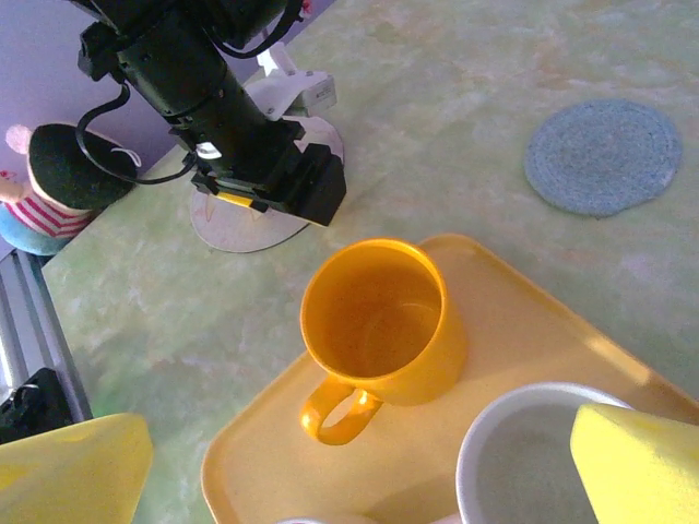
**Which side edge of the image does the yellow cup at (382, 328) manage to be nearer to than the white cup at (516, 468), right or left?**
left

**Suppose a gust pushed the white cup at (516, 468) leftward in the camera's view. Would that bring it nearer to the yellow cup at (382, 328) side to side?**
yes

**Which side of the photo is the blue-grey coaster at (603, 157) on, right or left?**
right

